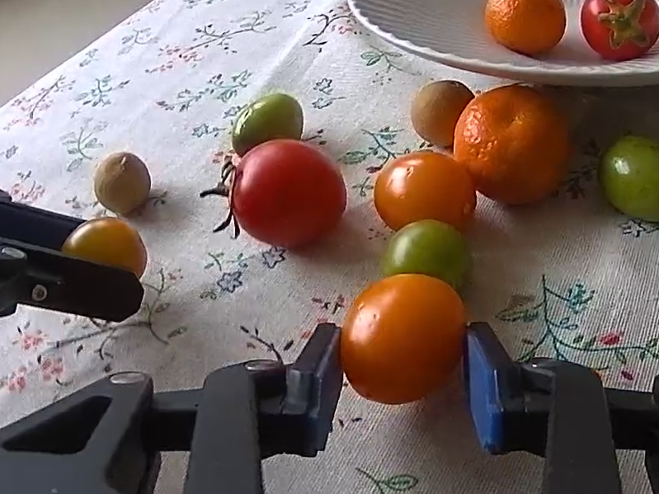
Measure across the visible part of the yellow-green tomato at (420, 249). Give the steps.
Real span ~ 2.5 cm
Opposite edges: (387, 244), (470, 259)
Span in the image = sqrt((470 - 387)**2 + (259 - 244)**2) = 84 px
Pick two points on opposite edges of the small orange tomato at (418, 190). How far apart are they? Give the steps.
Real span ~ 3.3 cm
Opposite edges: (373, 191), (474, 190)
Span in the image = sqrt((474 - 373)**2 + (191 - 190)**2) = 101 px
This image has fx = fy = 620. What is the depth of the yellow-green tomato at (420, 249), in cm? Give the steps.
Distance = focal length * real span / span in the image = 620 * 2.5 / 84 = 18.5 cm
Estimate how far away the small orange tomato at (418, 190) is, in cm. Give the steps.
Distance = focal length * real span / span in the image = 620 * 3.3 / 101 = 20.3 cm
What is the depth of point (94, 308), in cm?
16.8
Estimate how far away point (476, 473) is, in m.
0.143
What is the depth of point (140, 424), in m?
0.079
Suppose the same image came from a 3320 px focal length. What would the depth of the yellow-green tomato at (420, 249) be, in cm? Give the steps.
Distance = focal length * real span / span in the image = 3320 * 2.5 / 84 = 98.8 cm
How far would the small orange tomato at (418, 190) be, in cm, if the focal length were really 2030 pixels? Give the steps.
Distance = focal length * real span / span in the image = 2030 * 3.3 / 101 = 66.3 cm
